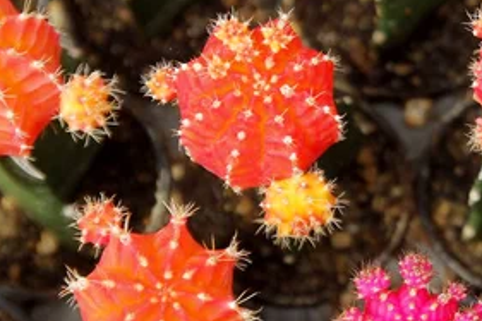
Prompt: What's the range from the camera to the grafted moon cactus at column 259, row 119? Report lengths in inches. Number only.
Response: 13.4

